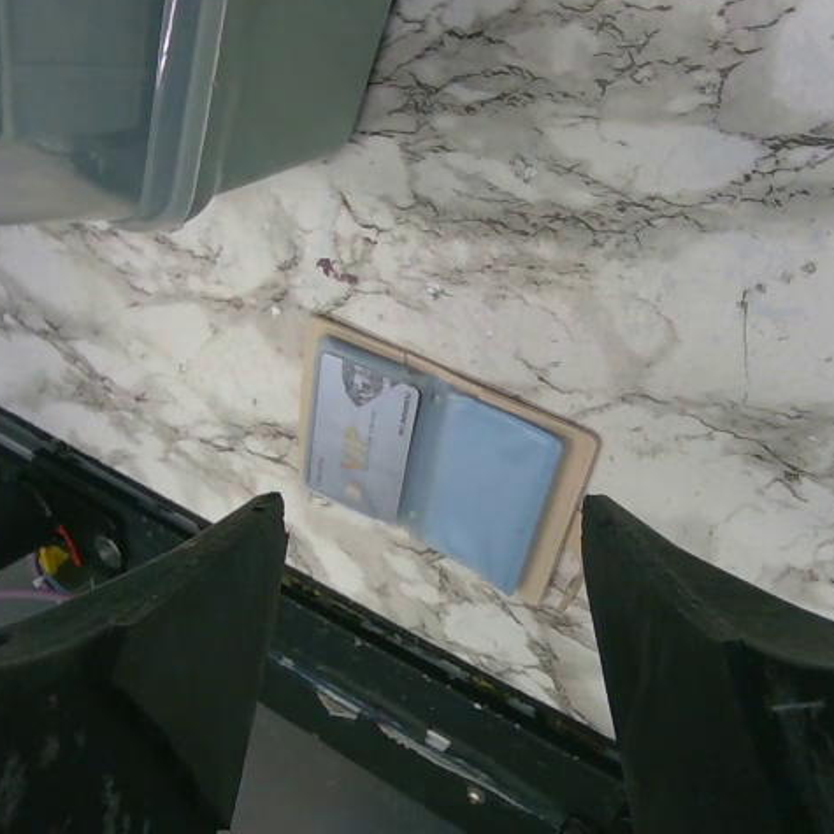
The blue card at (490, 487) — how wide is it in reality (mm)?

67

Tell me how far it is between the grey card at (359, 429) and the blue card at (490, 487). Report lengths in mm.

74

